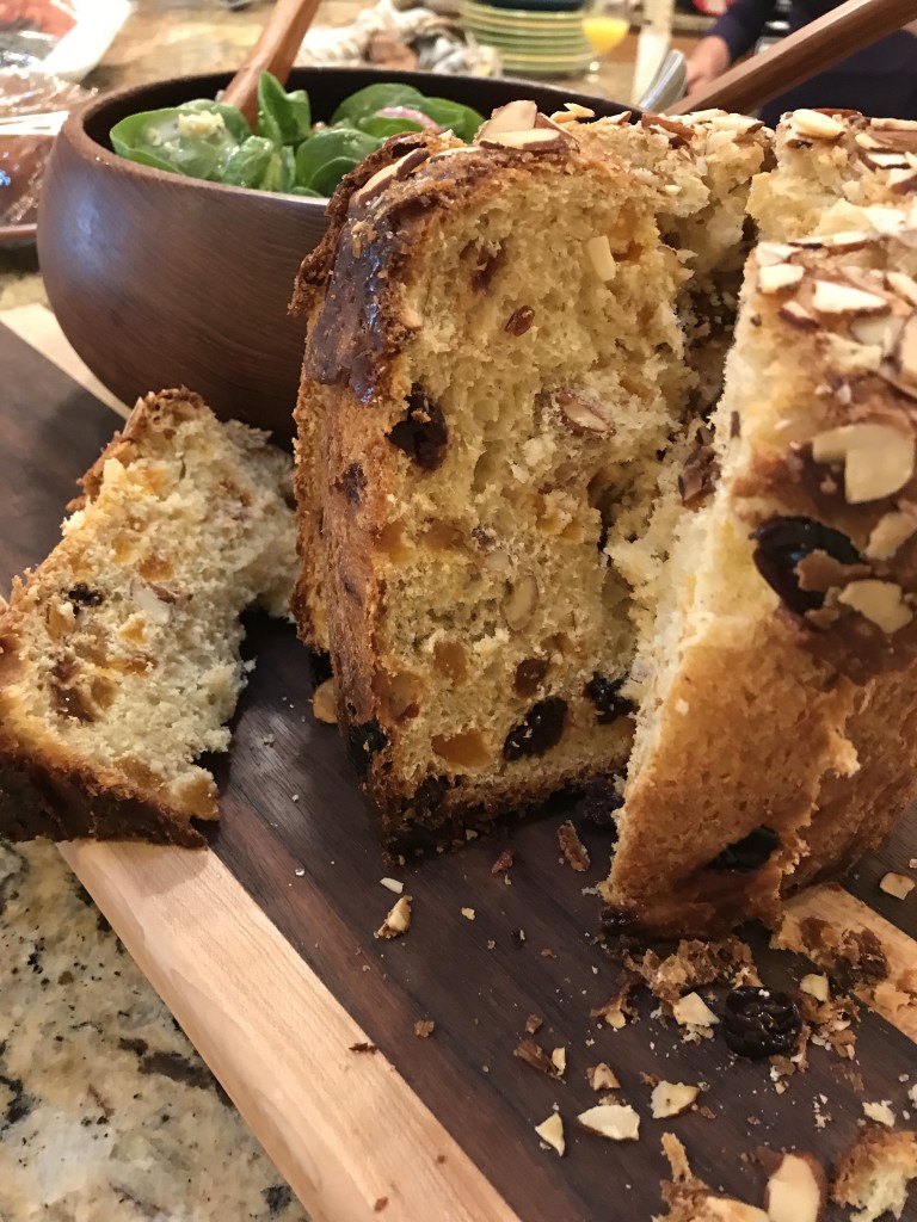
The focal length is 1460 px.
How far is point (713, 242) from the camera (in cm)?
51.9
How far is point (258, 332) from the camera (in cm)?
62.4
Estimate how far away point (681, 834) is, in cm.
50.9
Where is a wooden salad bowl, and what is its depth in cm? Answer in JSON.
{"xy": [199, 250], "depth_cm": 61.2}
